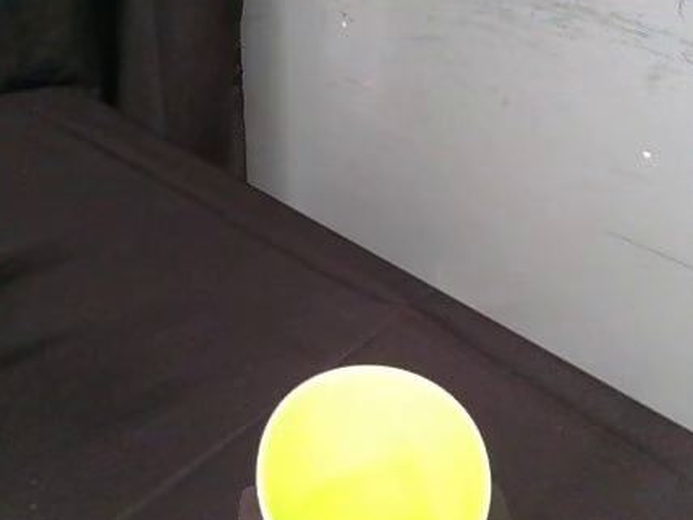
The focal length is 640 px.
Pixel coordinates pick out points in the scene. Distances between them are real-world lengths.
The distance of point (444, 295) from point (410, 229) is about three hundred eighty-five millimetres.
Looking through the camera, point (405, 342) is about four hundred thirty-six millimetres away.
Straight-line distance, point (470, 169) to point (447, 7): one hundred seventy-five millimetres.
The offset in depth of point (410, 229) relative to point (444, 295) is three hundred seventy-nine millimetres.
The camera depth at point (358, 106) is eight hundred forty-three millimetres.
The distance from point (405, 342) to point (358, 106) is four hundred eighty-one millimetres.
Of point (470, 169) and point (191, 169), the more distant from the viewpoint is point (470, 169).
